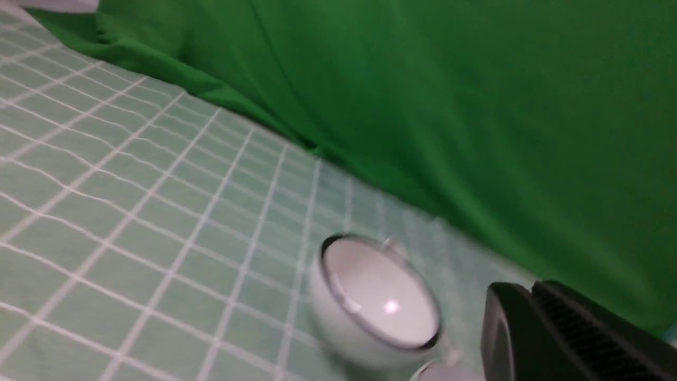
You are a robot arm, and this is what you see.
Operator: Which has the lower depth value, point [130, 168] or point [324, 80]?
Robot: In the depth comparison of point [130, 168] and point [324, 80], the closer one is point [130, 168].
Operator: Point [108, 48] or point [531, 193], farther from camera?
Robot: Looking at point [108, 48] and point [531, 193], the one further back is point [531, 193].
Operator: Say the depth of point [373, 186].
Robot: Point [373, 186] appears at a camera distance of 25.5 inches.
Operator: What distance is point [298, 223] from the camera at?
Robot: From the lens, point [298, 223] is about 18.5 inches away.
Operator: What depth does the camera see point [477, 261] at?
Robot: The distance between the lens and point [477, 261] is 24.9 inches.
